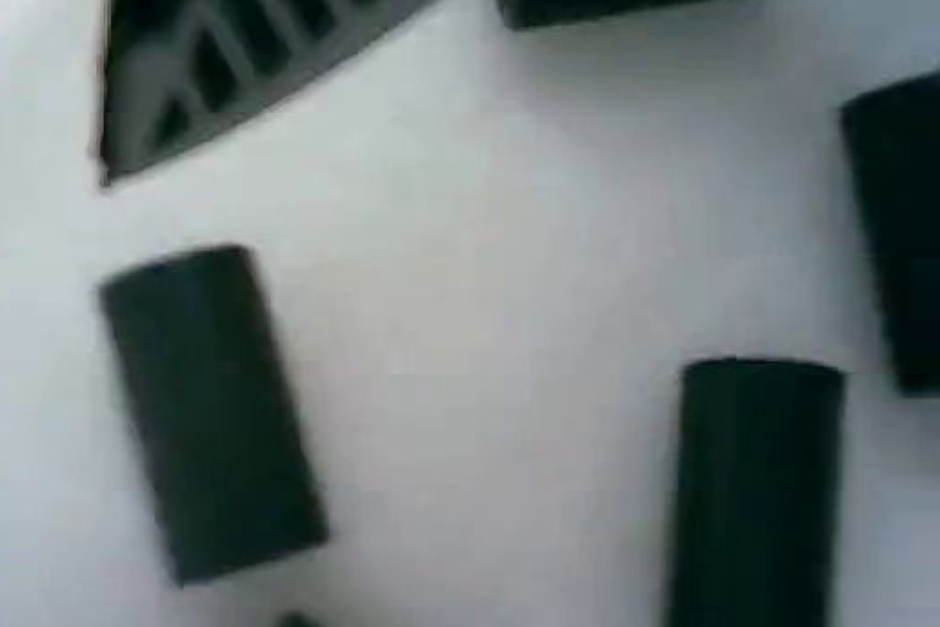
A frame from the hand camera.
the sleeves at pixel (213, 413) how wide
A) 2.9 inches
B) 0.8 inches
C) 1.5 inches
C) 1.5 inches
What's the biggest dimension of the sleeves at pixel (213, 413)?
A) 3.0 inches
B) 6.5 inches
A) 3.0 inches
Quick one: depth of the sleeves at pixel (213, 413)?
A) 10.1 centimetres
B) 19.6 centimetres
B) 19.6 centimetres
